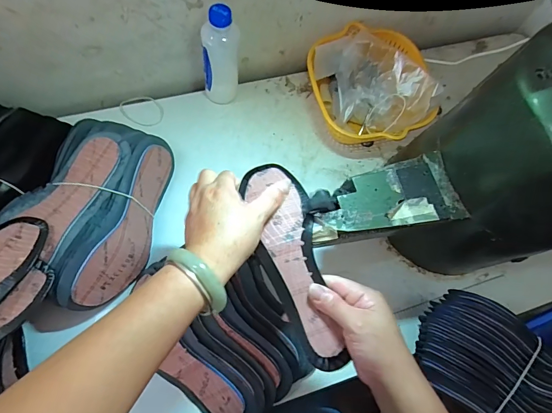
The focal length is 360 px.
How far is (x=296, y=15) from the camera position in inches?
22.31

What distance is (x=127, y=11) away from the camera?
470 millimetres

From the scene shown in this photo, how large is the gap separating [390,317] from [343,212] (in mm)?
118

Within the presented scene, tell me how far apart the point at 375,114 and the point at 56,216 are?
1.672 feet

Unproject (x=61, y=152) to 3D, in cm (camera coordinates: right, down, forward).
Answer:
(-30.7, -7.7, 50.9)

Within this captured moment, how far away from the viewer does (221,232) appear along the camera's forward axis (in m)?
0.325

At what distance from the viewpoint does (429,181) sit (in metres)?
0.416

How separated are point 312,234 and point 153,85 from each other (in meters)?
0.424

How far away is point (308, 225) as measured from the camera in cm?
37.5

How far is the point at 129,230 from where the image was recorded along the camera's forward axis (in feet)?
1.583

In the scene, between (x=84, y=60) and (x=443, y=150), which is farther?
(x=84, y=60)

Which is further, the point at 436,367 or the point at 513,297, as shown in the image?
the point at 513,297

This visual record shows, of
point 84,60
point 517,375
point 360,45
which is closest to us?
point 517,375

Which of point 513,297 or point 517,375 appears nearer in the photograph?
point 517,375

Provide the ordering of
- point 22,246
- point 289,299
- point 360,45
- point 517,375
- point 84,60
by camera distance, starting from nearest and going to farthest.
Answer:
point 289,299 < point 22,246 < point 517,375 < point 84,60 < point 360,45

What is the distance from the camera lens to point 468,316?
481mm

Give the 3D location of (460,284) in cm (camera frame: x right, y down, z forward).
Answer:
(29.6, 12.6, 57.2)

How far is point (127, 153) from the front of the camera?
50.1 centimetres

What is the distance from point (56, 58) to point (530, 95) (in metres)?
0.584

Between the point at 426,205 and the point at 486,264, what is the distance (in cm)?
18.4

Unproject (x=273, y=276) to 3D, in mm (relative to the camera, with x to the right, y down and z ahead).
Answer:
(-2, 72, 366)

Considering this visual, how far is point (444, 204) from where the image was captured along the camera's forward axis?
0.407m

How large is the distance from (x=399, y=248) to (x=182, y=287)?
1.316 ft
